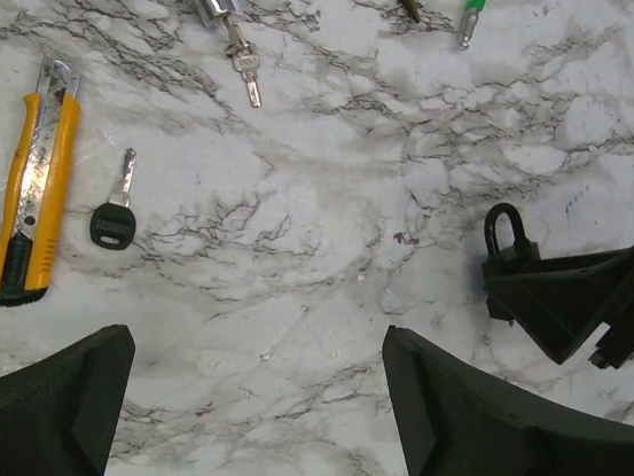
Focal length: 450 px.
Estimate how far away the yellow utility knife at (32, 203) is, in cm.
25.5
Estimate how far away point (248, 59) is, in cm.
29.7
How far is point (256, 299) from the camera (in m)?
0.322
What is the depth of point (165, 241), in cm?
29.4
